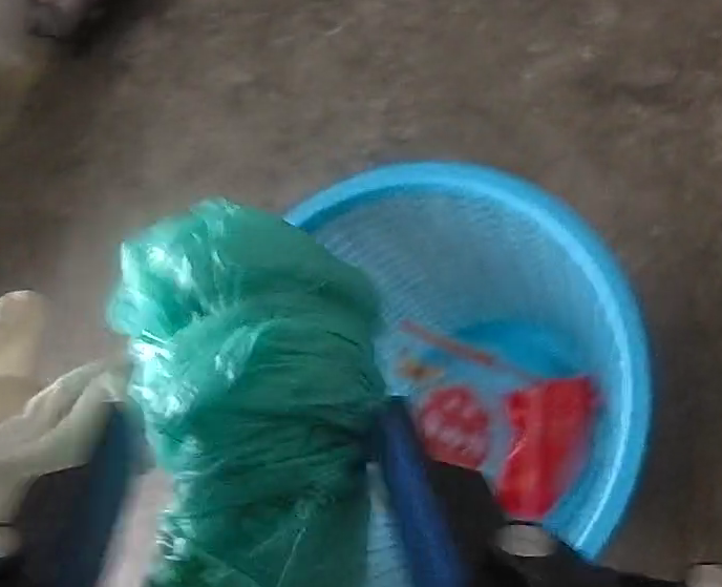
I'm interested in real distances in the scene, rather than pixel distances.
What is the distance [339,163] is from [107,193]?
0.352 m

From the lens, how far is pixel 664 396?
45.5 cm

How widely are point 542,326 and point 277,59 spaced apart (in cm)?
47.8

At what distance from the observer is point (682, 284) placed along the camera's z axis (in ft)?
1.546

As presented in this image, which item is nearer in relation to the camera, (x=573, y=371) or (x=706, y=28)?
(x=573, y=371)

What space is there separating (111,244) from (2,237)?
285 millimetres

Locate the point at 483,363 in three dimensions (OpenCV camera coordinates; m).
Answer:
(0.089, 0.051, 0.462)

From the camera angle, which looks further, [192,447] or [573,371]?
[573,371]

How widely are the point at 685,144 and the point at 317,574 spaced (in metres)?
0.515

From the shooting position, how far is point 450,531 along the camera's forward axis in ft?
0.272

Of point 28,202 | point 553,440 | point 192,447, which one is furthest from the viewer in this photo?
point 28,202

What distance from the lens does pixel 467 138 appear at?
1.943 feet

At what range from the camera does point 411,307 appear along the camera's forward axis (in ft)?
1.494

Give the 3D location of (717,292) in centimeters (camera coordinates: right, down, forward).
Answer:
(28.5, 0.2, 45.7)

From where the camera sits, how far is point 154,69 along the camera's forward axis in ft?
2.762

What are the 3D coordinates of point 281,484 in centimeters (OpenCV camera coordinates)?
(-1.3, 3.3, 10.8)

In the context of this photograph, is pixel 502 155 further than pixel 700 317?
Yes

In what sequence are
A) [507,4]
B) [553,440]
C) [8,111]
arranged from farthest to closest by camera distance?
1. [8,111]
2. [507,4]
3. [553,440]

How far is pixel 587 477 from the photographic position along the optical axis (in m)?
0.396

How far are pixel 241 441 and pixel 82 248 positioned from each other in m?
0.777

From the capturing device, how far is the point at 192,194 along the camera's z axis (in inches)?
28.71

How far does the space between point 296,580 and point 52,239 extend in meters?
0.849

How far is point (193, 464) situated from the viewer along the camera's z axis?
0.352 ft
